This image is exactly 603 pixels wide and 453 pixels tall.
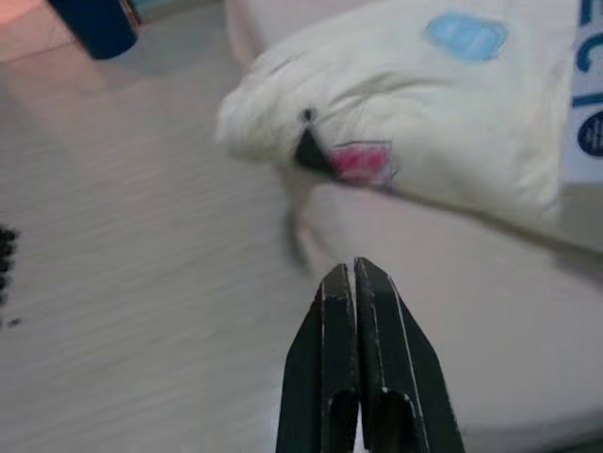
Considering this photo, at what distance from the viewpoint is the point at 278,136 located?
0.49m

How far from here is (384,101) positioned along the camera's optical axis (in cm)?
43.0

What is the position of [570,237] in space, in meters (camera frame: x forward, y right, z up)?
(0.363, 0.250, -0.010)

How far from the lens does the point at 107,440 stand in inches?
31.73

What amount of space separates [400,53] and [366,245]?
0.23m

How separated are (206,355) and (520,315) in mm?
677

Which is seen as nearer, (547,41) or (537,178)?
(537,178)

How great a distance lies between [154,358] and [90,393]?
15.6cm

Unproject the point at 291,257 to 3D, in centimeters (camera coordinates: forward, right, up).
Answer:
(93.4, -3.8, -7.3)

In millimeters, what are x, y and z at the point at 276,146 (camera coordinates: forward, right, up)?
(498, -40, 104)

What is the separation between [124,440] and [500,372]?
0.79 metres

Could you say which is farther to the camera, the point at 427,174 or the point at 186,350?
the point at 186,350

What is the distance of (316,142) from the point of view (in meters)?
0.46

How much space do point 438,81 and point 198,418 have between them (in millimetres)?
776

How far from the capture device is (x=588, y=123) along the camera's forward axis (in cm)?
33.2

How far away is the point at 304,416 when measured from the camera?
0.07 m

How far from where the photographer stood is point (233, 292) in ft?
3.00

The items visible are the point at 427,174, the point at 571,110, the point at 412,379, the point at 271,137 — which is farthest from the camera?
the point at 271,137

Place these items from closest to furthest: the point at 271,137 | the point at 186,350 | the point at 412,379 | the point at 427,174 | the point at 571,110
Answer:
the point at 412,379 < the point at 571,110 < the point at 427,174 < the point at 271,137 < the point at 186,350

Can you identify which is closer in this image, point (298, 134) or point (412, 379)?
point (412, 379)

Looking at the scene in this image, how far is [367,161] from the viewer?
17.39 inches

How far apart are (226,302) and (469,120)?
68.4cm

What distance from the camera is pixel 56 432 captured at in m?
0.82
